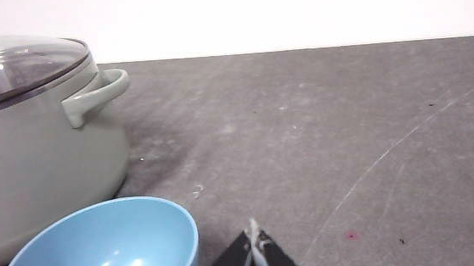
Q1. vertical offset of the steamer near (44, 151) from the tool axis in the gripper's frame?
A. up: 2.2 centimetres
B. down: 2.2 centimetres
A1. B. down: 2.2 centimetres

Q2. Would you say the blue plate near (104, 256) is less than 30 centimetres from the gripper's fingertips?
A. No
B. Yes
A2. B. Yes

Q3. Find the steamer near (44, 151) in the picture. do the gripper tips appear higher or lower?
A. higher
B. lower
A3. B. lower

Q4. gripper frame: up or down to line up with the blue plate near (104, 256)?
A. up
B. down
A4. B. down

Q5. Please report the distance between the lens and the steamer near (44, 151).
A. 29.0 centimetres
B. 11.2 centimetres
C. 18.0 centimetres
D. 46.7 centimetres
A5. A. 29.0 centimetres

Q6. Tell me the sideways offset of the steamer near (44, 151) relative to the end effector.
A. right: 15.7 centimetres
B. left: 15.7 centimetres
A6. B. left: 15.7 centimetres

